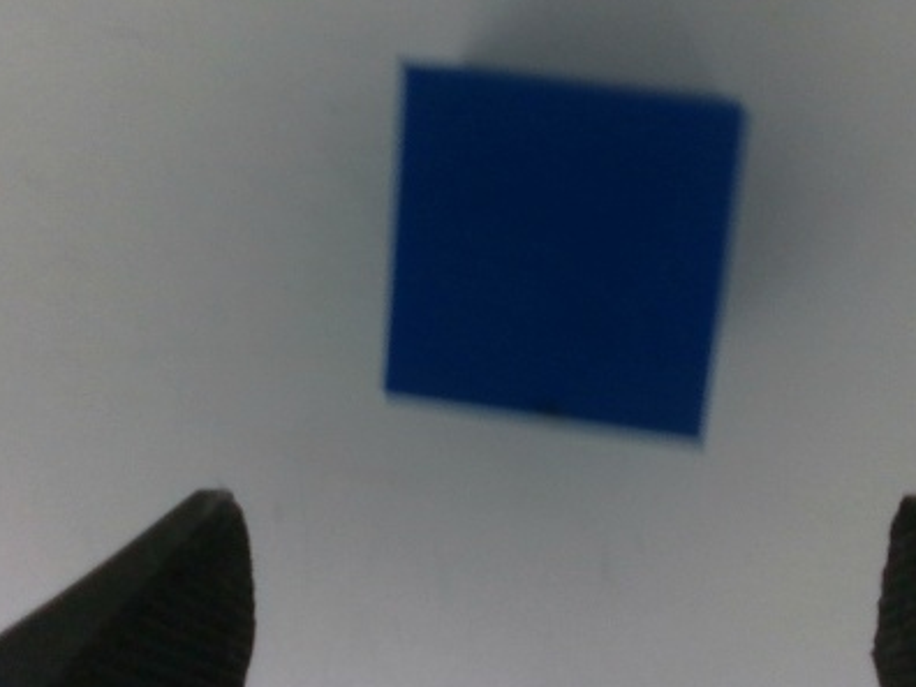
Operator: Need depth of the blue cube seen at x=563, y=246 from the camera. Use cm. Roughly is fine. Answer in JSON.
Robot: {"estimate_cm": 15}
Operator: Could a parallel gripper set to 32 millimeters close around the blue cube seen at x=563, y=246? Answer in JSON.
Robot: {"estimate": false}
